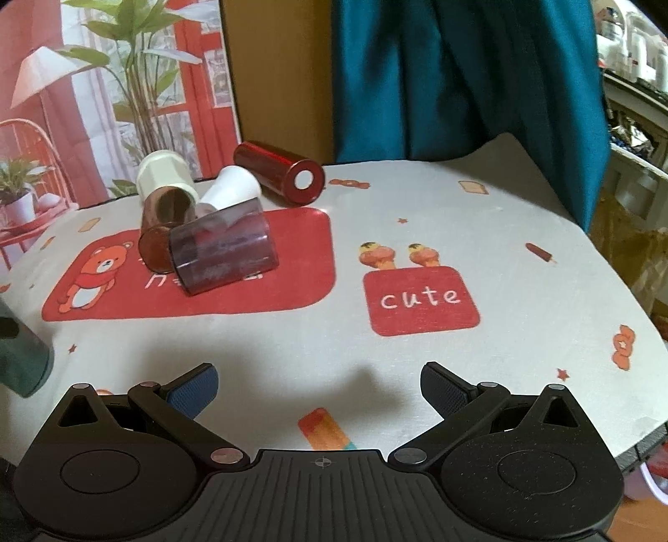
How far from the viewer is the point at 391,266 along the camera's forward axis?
29.4 cm

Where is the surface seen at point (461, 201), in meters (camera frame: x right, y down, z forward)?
(0.192, -0.123, 0.382)

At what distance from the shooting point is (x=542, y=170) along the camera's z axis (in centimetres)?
36.7

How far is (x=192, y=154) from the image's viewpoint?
665mm

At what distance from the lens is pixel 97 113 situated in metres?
0.523

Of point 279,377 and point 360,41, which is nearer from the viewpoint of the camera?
point 279,377

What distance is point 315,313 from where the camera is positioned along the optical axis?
25.8 centimetres

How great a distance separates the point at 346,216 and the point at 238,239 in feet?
0.492

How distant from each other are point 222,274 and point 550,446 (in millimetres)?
270

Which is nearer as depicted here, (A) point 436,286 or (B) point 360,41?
(A) point 436,286

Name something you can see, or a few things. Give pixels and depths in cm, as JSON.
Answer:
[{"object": "teal curtain", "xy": [459, 75], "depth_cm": 35.2}, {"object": "table", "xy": [522, 333], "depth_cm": 21.9}, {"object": "red cylinder", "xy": [278, 174], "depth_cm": 37.7}]

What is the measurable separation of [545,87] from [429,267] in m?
0.289

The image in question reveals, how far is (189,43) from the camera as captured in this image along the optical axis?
48.7 centimetres

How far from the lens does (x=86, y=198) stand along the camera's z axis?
664 millimetres

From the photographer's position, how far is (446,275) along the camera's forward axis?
0.911 ft

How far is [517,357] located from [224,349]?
0.231 m

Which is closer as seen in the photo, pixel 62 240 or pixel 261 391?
pixel 261 391

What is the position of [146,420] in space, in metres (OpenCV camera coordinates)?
(-0.048, 0.035, 0.071)
